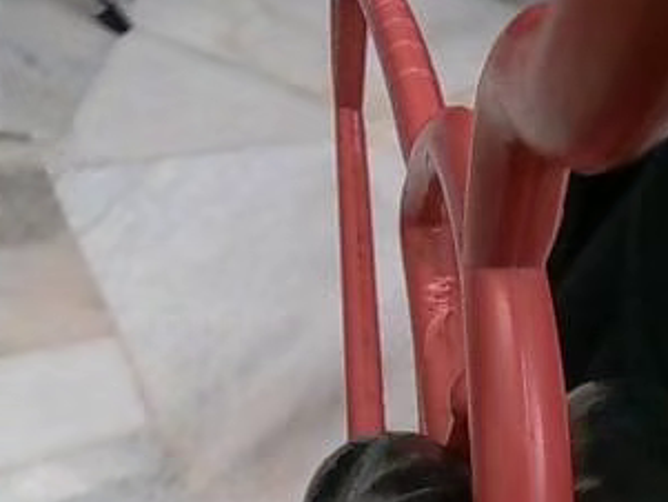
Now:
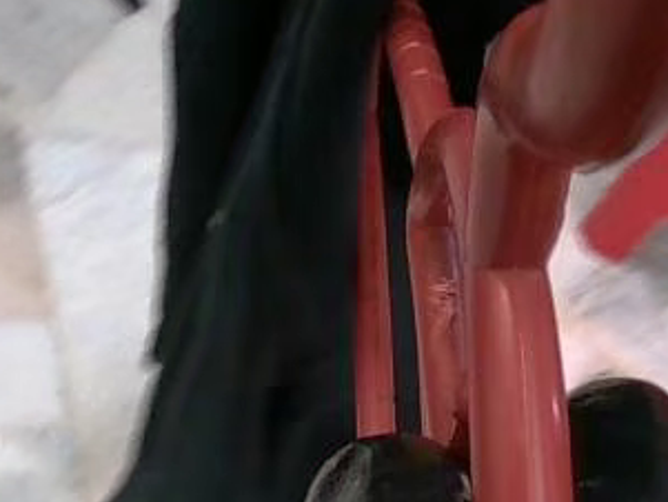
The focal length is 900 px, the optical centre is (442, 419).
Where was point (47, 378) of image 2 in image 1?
[124, 389]
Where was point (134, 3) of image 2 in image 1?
[120, 26]
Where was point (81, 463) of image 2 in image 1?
[173, 457]
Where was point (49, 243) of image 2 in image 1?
[96, 265]
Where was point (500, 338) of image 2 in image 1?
moved
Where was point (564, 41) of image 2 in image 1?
on the gripper
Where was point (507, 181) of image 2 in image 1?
on the gripper
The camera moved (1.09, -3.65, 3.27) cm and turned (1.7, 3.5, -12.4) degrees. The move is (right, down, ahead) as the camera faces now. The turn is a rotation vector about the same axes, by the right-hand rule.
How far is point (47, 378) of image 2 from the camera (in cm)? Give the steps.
Same point in image 1: (124, 389)
Lens distortion: small
Corrected for the turn = (124, 389) rotated by (-1.7, -3.5, 12.4) degrees = (73, 340)
Parallax in y = 340 - 378 = -38 px
Pixels from centre = 340 - 419 = -79 px
Depth = (focal length * move down - pixels from centre * move ahead) / parallax = (900 * (-3.65) - (-79) * 3.27) / (-38) = (-3285 - (-258.33)) / (-38) = -3026.67 / (-38) = 79.6 cm
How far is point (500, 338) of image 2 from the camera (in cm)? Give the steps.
Same point in image 1: it moved, so can't triangulate
Depth by eye: about 7.4 cm
